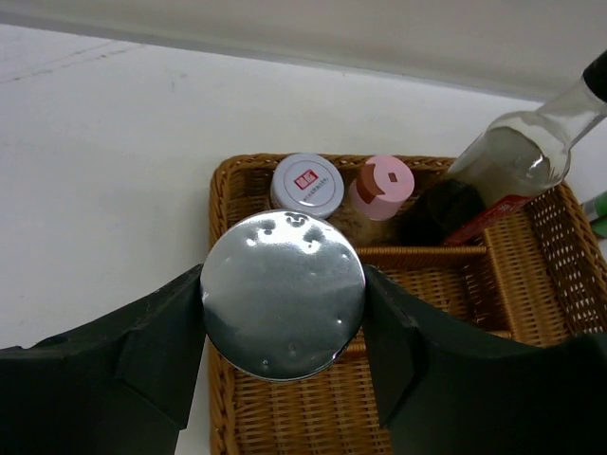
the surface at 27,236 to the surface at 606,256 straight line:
655 mm
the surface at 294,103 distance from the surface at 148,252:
260 mm
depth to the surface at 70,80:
437 mm
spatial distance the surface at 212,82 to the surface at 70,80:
167 mm
